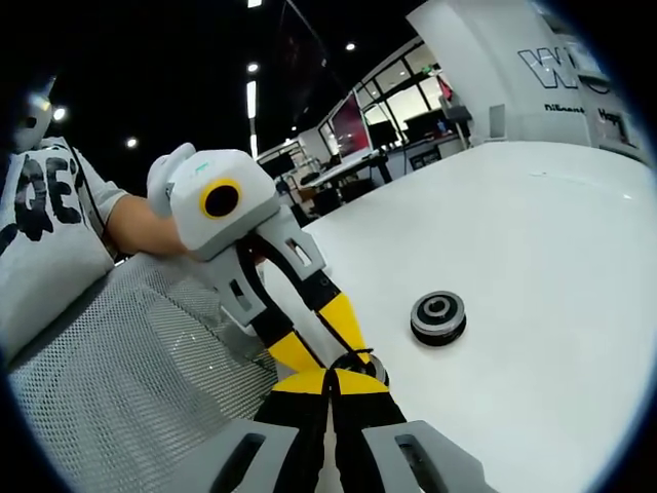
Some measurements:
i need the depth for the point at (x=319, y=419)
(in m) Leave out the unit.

0.062

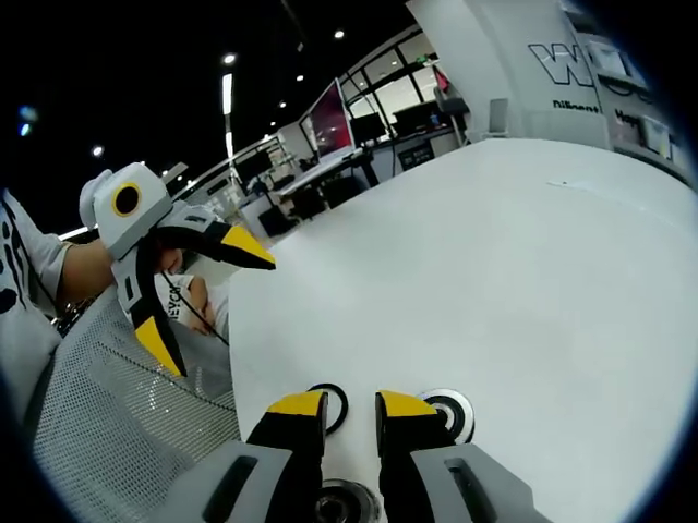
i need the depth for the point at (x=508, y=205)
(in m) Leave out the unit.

0.274

